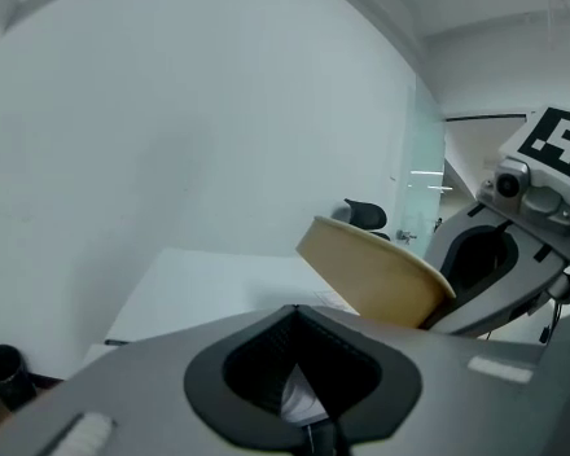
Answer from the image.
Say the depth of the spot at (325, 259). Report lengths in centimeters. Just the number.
16.6

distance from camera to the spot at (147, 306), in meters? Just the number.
0.197

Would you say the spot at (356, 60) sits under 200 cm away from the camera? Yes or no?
yes

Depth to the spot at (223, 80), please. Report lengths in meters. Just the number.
0.635

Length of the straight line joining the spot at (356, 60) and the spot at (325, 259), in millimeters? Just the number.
1363

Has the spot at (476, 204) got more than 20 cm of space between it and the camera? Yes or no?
no

